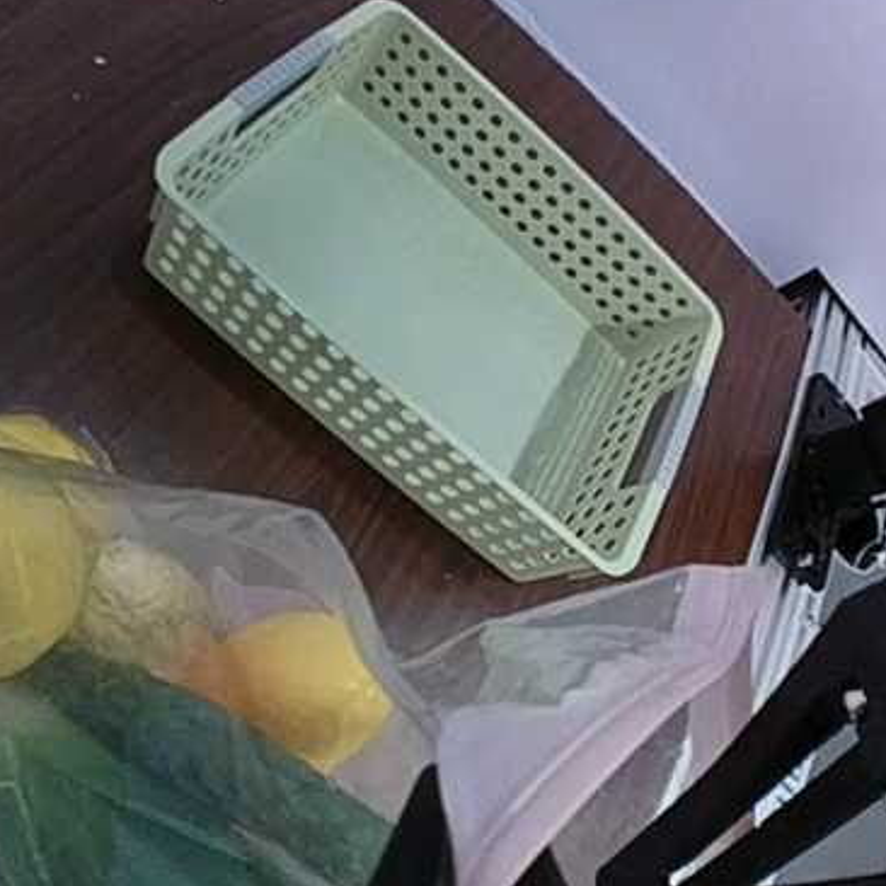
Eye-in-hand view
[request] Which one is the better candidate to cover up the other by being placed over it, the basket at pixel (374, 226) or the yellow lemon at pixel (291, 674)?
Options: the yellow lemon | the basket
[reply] the basket
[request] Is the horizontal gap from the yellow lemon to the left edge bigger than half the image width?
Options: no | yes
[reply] no
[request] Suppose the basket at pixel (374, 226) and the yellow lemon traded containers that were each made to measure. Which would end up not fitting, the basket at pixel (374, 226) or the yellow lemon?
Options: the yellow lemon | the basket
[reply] the basket
